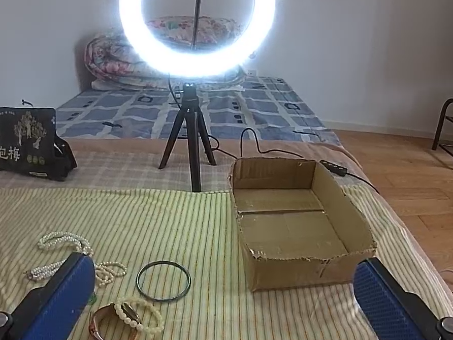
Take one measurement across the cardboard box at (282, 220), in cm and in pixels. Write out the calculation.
Physical size: about 19.0 cm
Endpoints: (237, 225), (362, 214)
Apparent size = sqrt((362 - 237)^2 + (225 - 214)^2) = 125 px
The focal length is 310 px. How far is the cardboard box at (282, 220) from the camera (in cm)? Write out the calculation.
Distance = focal length * physical size / apparent size = 310 * 19.0 / 125 = 47.1 cm
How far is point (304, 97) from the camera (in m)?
1.874
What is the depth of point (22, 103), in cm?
86.3
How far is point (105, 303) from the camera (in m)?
0.333
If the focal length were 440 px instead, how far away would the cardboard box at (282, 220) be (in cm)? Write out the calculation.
Distance = focal length * physical size / apparent size = 440 * 19.0 / 125 = 66.9 cm
